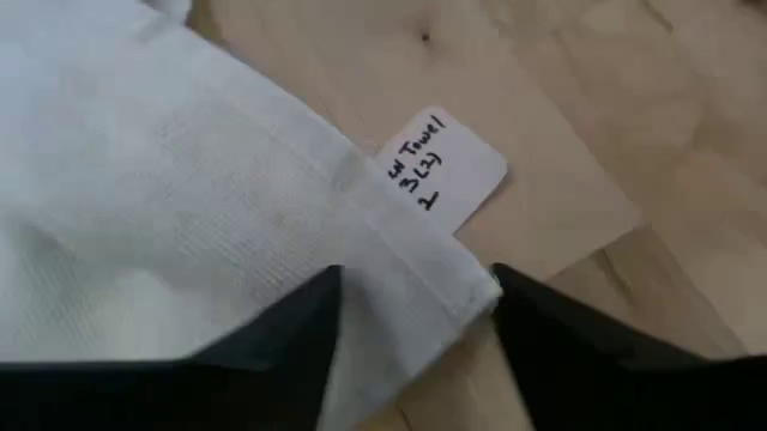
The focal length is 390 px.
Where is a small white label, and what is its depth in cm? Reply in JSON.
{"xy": [442, 174], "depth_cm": 12.0}
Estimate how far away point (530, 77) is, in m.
0.12
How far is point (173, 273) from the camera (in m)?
0.11
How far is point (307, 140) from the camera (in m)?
0.12
